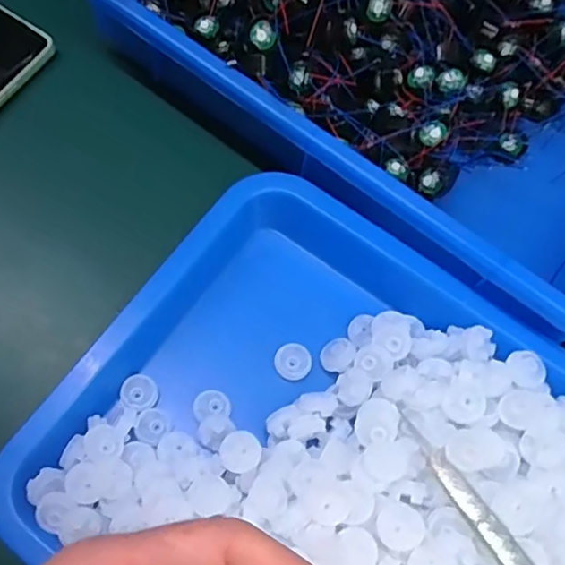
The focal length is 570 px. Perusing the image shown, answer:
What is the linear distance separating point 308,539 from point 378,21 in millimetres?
303

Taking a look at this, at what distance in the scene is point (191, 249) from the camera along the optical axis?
1.078 ft

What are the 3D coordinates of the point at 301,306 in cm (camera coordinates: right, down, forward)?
(1.1, 1.7, 36.8)

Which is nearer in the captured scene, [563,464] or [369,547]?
[369,547]

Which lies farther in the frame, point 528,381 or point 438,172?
point 438,172

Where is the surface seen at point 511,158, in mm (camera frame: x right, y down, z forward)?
(146, -77, 408)

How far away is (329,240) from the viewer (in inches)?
14.44

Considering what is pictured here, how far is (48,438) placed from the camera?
0.277 m

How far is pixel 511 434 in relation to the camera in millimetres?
312

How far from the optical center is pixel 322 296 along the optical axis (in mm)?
370

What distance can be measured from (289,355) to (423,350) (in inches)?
2.92

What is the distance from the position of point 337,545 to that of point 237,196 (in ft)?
0.656

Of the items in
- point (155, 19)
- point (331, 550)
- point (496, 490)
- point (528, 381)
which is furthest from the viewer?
point (155, 19)

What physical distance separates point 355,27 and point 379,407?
0.231 metres

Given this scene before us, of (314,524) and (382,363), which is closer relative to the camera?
(314,524)

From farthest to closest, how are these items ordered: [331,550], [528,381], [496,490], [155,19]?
1. [155,19]
2. [528,381]
3. [496,490]
4. [331,550]

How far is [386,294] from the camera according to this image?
374 mm

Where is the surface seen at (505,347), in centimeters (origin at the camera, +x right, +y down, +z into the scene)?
(12.2, 3.8, 33.4)

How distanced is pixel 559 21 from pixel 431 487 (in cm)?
31.4

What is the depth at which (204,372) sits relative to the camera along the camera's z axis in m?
0.338

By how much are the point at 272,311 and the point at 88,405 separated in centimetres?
13.0

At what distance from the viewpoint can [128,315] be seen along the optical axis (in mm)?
308

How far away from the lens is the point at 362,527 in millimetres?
262
